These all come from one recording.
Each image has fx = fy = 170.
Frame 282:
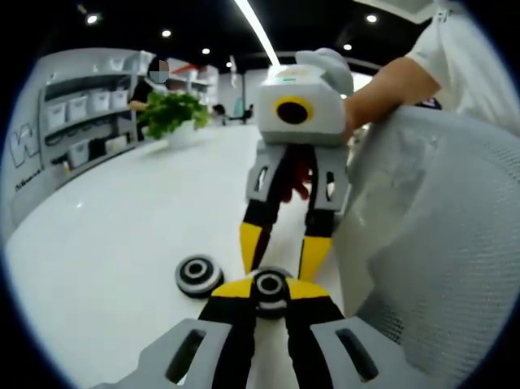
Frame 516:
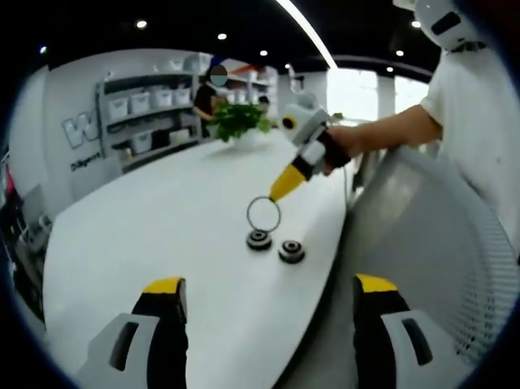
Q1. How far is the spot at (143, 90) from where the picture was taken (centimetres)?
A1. 172.1

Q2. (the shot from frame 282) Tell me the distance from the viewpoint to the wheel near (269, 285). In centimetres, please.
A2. 12.3

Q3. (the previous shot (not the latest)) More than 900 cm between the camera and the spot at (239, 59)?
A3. no

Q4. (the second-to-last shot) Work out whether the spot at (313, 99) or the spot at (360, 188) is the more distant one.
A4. spot at (360, 188)

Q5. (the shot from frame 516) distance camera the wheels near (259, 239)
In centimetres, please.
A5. 28.3

